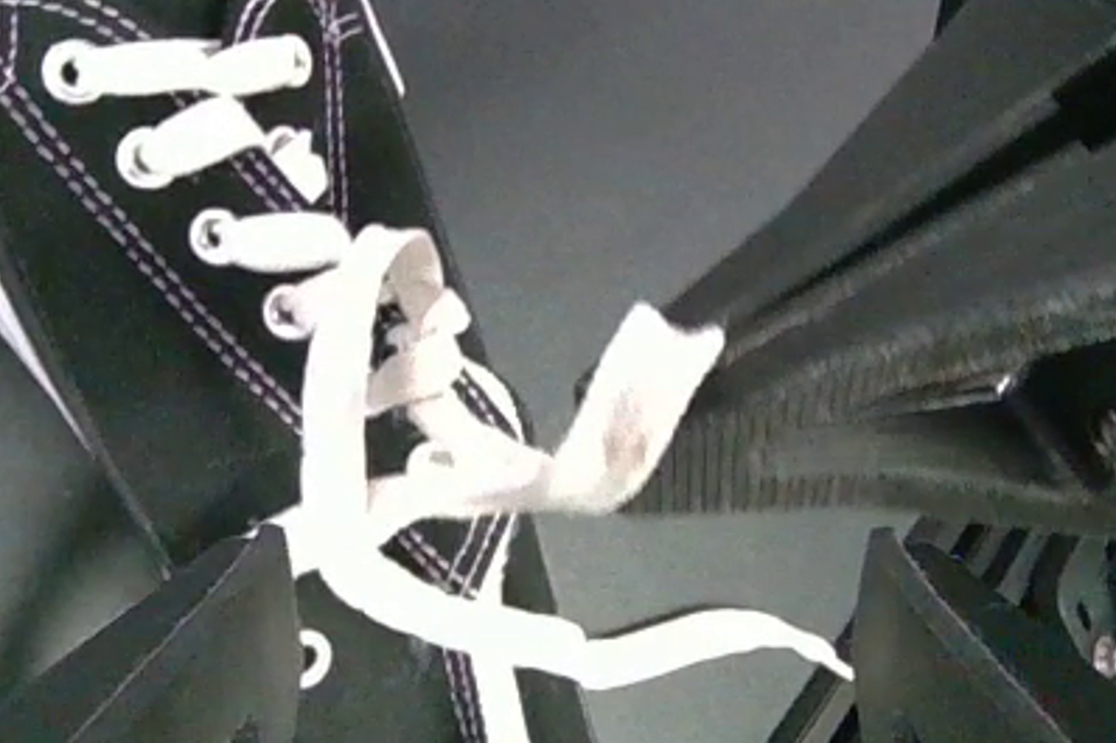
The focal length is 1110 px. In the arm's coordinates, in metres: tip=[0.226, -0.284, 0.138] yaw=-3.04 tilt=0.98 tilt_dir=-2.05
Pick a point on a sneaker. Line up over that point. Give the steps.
Sneaker: at (127, 71)
Where the gripper would land: (111, 585)
Gap right in the picture ~ -0.021 m
Gap up in the picture ~ 0.076 m
Picture right, in the arm's axes = (cos(yaw), sin(yaw)) = (cos(-3.04), sin(-3.04)) = (-0.995, -0.101)
Picture up, in the arm's axes = (-sin(yaw), cos(yaw)) = (0.101, -0.995)
Move = gap right * picture right + gap up * picture up = -0.021 * (-0.995, -0.101) + 0.076 * (0.101, -0.995) = (0.029, -0.073) m
Goal = tip + move = (0.226, -0.284) + (0.029, -0.073) = (0.255, -0.357) m
Distance to move = sqrt(0.029**2 + (-0.073)**2) = 0.079 m
Lined up before the move (within 0.02 m)? 0.079 >= 0.02, so no
